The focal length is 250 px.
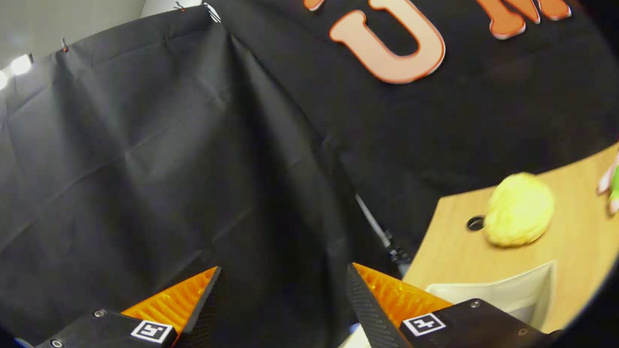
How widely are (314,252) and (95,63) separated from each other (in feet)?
3.817

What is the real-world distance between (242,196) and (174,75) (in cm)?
58.4

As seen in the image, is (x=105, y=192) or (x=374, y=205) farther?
(x=374, y=205)

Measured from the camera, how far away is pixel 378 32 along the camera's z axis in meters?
0.601

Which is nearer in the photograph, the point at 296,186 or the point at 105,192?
the point at 105,192

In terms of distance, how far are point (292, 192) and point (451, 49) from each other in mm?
728

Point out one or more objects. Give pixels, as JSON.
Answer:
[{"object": "white storage box", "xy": [494, 292]}, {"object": "wooden table", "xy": [577, 238]}, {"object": "yellow plush toy", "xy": [518, 208]}]

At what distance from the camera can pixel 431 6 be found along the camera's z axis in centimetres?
43.6

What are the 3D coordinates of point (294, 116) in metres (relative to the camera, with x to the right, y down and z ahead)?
(-0.053, -0.244, 0.891)

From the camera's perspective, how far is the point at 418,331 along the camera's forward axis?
6.6 cm

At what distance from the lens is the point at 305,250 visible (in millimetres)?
828

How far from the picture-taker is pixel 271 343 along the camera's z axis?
648 mm

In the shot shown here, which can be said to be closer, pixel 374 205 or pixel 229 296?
pixel 229 296

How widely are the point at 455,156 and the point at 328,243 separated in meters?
0.564

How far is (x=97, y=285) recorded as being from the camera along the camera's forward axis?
43.9cm

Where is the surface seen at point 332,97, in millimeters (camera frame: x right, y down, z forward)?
(89, -326, 873)

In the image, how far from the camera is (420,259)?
0.553 meters

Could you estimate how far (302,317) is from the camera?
2.441 feet
